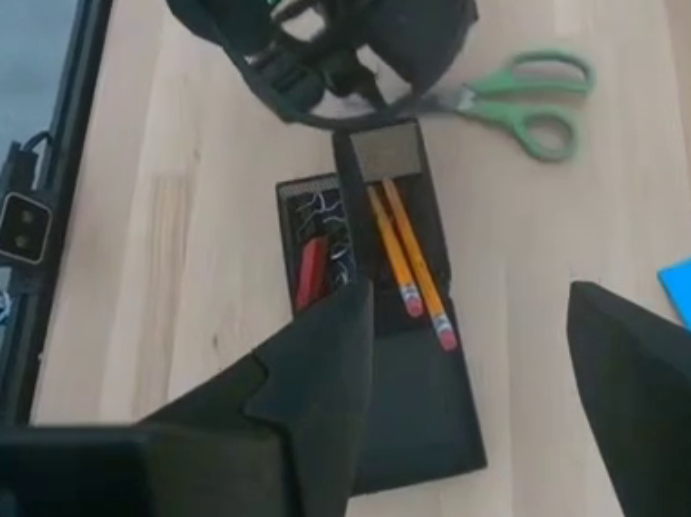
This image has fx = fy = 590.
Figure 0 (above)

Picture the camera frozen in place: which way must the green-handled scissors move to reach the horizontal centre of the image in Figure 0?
Left
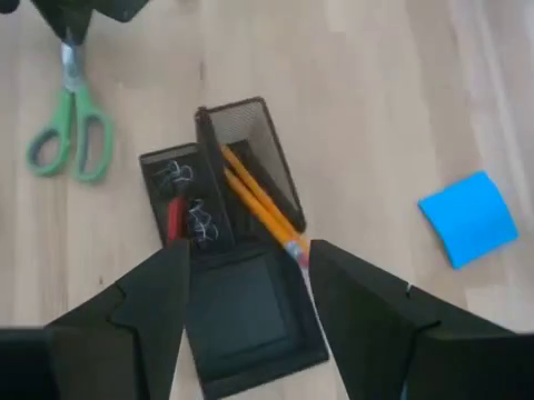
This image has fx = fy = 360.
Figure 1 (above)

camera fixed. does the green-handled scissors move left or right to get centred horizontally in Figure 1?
Right
